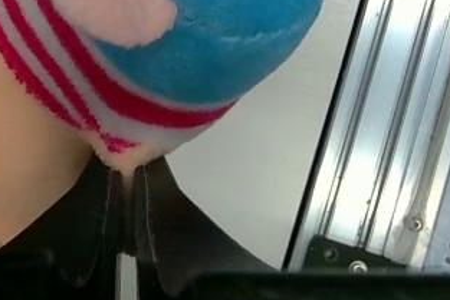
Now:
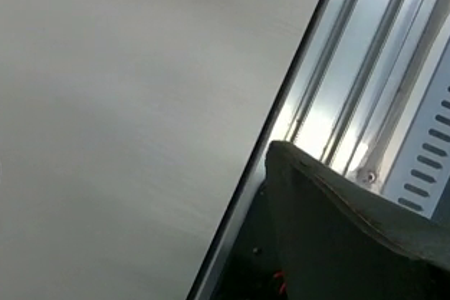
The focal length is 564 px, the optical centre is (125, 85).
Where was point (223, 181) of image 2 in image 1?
[274, 241]
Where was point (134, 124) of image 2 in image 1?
[185, 194]
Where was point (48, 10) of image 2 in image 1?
hidden
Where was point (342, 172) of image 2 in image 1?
[388, 226]
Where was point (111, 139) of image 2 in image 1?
hidden
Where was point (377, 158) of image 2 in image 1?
[421, 206]
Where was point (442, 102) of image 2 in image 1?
out of view
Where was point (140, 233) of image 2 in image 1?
hidden
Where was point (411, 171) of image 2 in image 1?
out of view
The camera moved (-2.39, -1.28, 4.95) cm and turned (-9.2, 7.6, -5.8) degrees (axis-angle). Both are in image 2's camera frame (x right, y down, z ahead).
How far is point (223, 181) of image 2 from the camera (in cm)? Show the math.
Match in image 1: (274, 241)
Lens distortion: small
With the camera's turn undone = (274, 241) rotated by (9.2, -7.6, 5.8) degrees = (182, 154)
Shift in x = 182 − 223 = -41 px
Pixels from centre = 182 − 125 = 57 px
Depth = (focal length × move right − pixels from centre × move ahead) ÷ shift = (564 × (-2.39) − 57 × 4.95) ÷ (-41) = (-1347.96 − 282.15) ÷ (-41) = -1630.11 ÷ (-41) = 39.8 cm
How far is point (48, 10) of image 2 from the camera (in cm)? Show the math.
Match in image 1: hidden, so can't triangulate
Depth ≈ 41.3 cm
